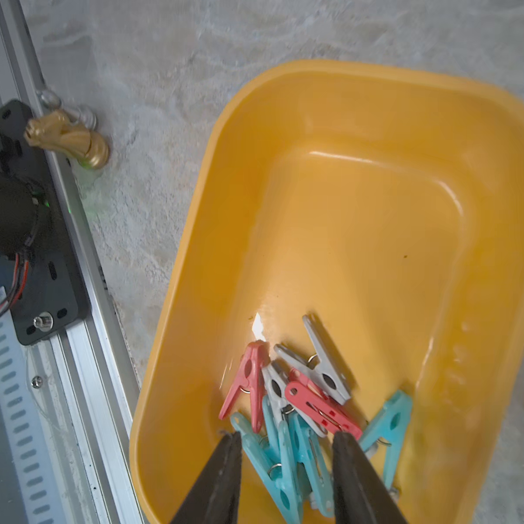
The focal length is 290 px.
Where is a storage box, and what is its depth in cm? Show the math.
Position in the image: (523, 218)
Edges: (174, 264), (521, 358)
Apparent size = sqrt((521 - 174)^2 + (358 - 264)^2) = 360 px
Actual size ≈ 16.8 cm
Distance = focal length * actual size / apparent size = 290 * 16.8 / 360 = 13.5 cm
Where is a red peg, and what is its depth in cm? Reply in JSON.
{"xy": [323, 410], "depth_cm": 18.3}
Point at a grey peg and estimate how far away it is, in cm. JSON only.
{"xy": [323, 363], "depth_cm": 18.8}
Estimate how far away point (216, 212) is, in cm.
17.4
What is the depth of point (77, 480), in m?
0.25
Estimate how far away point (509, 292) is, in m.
0.13
